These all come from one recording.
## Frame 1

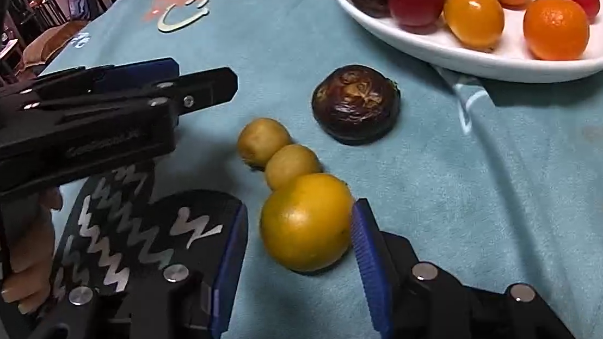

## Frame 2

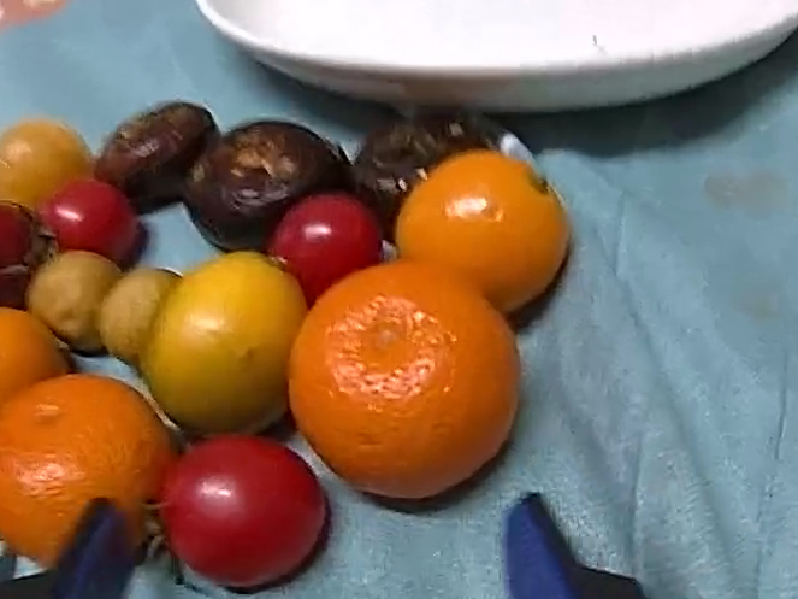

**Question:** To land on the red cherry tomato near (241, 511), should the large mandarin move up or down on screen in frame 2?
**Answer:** Down.

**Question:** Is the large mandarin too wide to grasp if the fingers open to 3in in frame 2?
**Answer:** No.

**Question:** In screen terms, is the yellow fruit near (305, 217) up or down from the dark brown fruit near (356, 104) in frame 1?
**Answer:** Down.

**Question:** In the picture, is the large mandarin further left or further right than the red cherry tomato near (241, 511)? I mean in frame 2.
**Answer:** Right.

